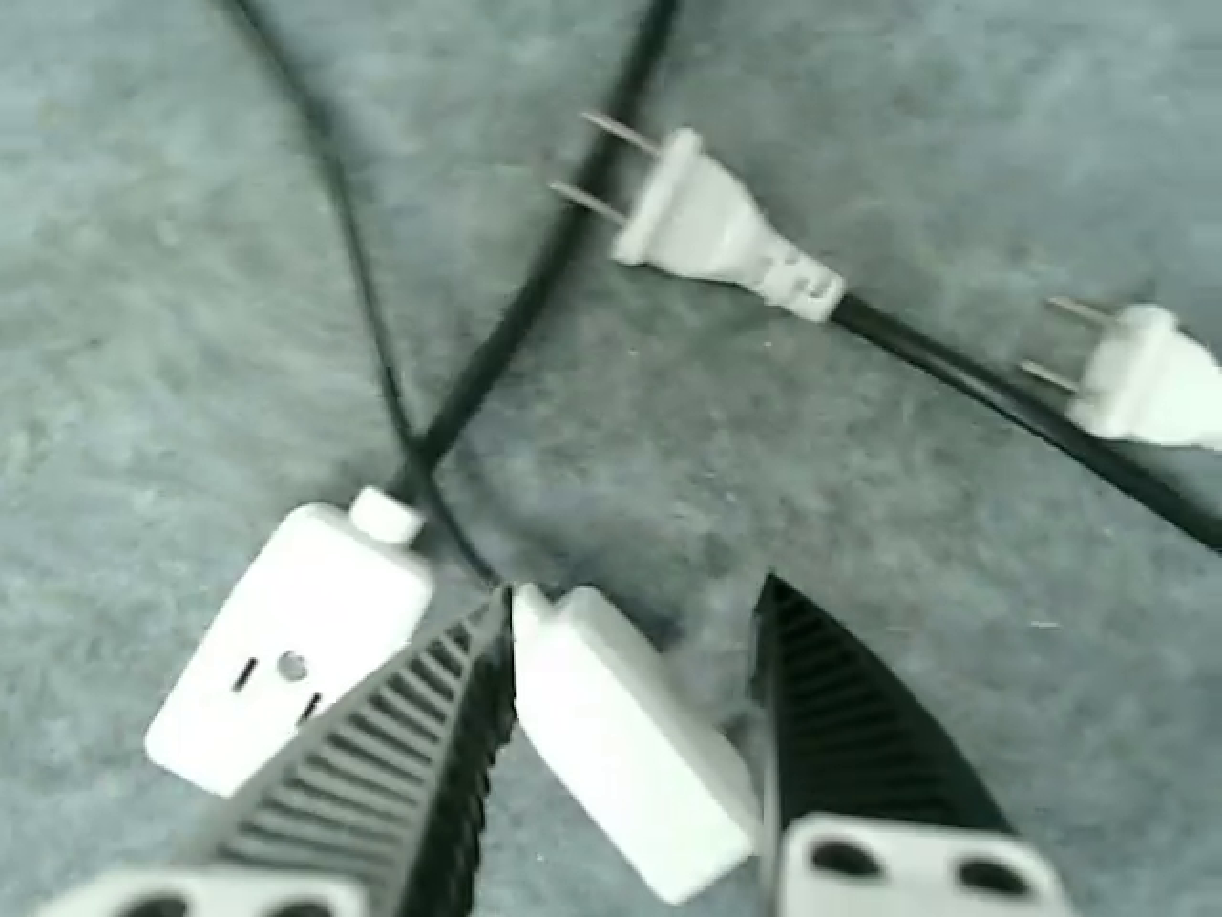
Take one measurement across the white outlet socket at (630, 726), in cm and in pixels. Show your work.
Real span ≈ 2.4 cm
Edge pixels: (561, 783), (675, 690)
Span in pixels = √((675 - 561)² + (783 - 690)²) = 147 px
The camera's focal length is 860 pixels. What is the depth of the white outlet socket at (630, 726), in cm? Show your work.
Distance from the camera = focal length × real span / span in pixels = 860 × 2.4 / 147 = 14.0 cm
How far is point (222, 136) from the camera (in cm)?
14.8
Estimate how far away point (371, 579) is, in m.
0.142
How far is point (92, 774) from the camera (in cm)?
16.6
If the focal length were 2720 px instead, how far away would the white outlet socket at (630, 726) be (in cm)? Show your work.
Distance from the camera = focal length × real span / span in pixels = 2720 × 2.4 / 147 = 44.4 cm
